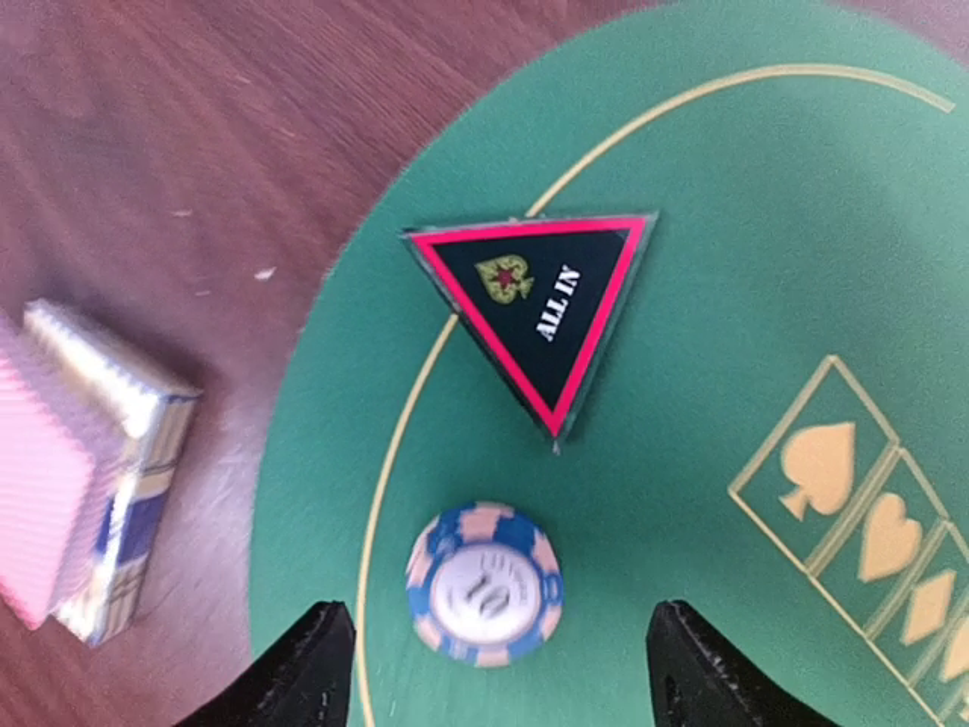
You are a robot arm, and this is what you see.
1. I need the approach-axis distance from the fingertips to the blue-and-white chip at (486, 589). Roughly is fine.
1 in
